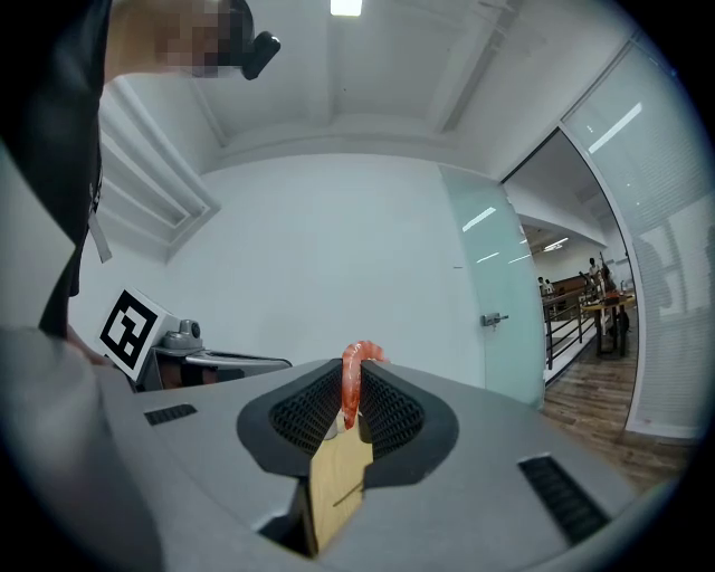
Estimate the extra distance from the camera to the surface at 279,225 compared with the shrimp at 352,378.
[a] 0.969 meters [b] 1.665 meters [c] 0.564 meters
a
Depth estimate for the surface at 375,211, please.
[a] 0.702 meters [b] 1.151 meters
b
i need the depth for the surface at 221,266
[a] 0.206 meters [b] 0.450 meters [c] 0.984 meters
c
